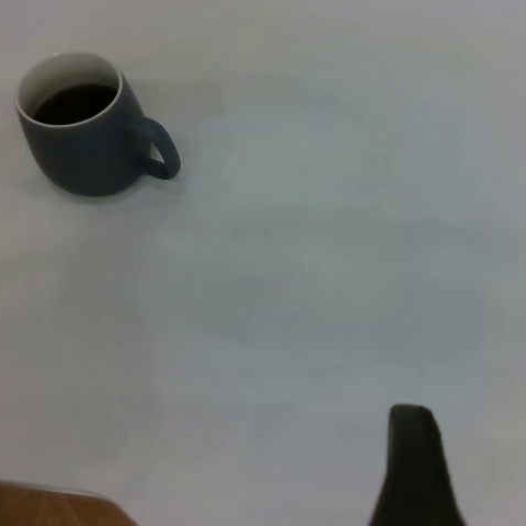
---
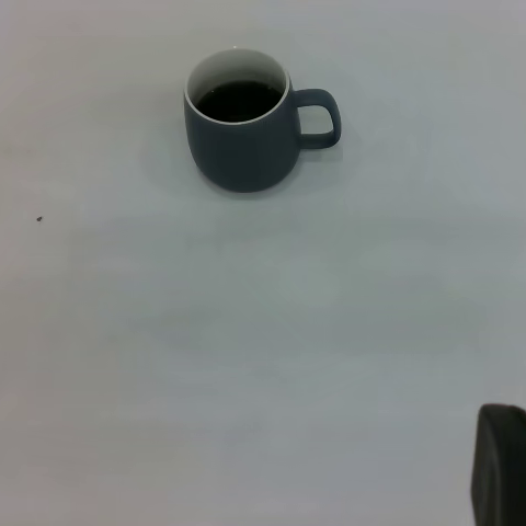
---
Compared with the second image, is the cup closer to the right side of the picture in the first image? no
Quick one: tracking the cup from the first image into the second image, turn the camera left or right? right
